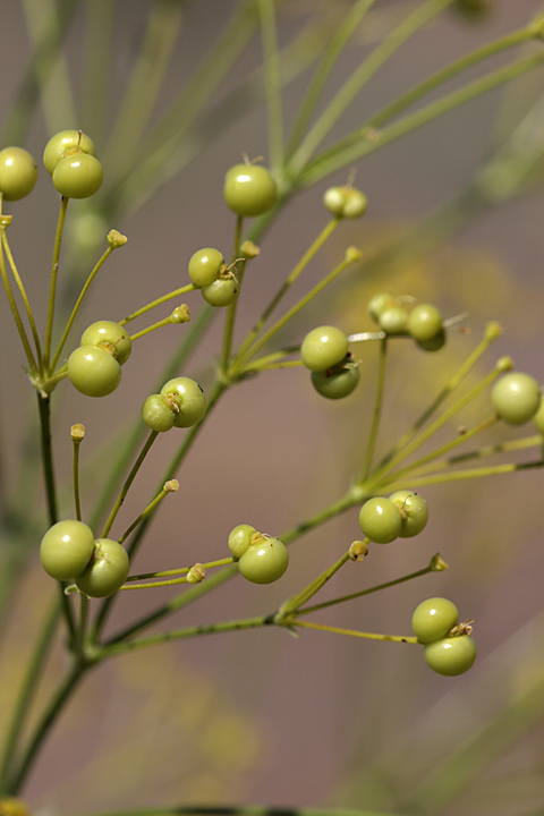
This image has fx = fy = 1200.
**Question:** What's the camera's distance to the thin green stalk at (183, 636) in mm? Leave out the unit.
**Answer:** 90

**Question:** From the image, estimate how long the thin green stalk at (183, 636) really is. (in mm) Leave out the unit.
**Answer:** 13

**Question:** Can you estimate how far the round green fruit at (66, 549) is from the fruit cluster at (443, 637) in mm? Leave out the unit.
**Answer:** 28

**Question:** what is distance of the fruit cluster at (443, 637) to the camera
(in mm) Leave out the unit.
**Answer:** 86

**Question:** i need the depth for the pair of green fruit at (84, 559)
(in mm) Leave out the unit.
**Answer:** 77

